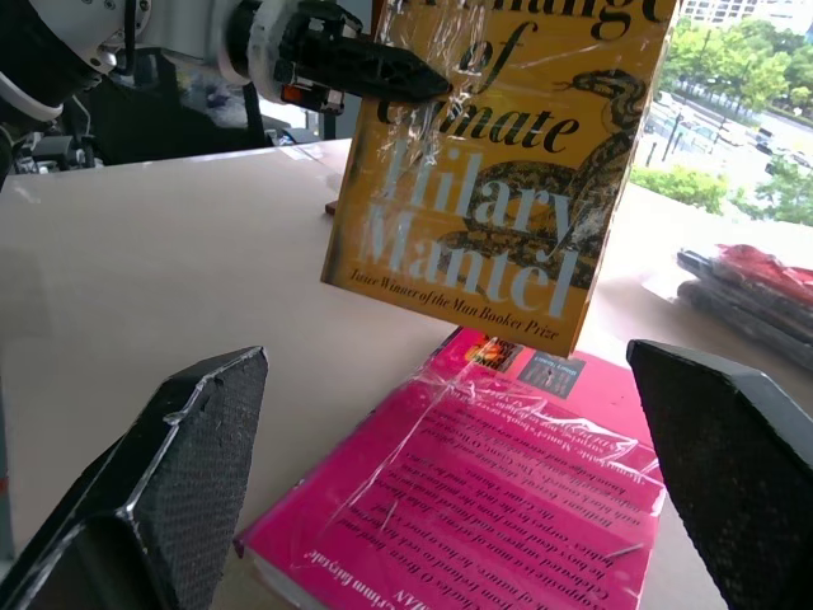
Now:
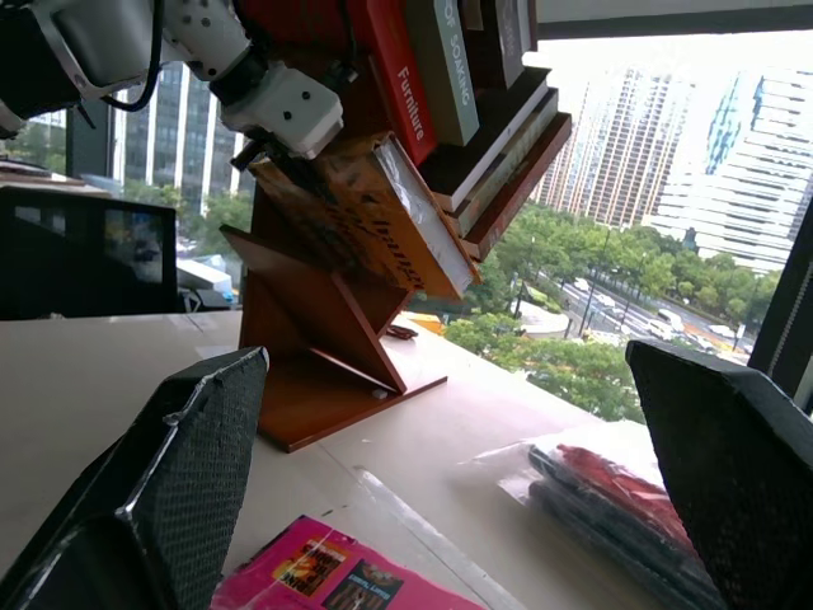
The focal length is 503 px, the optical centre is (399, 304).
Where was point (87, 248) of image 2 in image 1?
[160, 96]
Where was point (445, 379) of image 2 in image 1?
hidden
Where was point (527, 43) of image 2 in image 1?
out of view
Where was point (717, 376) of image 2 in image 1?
on the gripper
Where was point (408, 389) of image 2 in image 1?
hidden
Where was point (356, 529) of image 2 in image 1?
hidden
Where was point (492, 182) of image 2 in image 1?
out of view
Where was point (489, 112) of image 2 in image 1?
out of view
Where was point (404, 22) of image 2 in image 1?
out of view
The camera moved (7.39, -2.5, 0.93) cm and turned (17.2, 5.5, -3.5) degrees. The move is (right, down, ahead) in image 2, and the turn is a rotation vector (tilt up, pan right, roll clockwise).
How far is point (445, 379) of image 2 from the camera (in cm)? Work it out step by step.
Match in image 1: hidden, so can't triangulate
Depth by eye ≈ 65.6 cm
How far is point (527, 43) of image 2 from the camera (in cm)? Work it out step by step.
Match in image 1: out of view, so can't triangulate
Depth by eye ≈ 45.3 cm
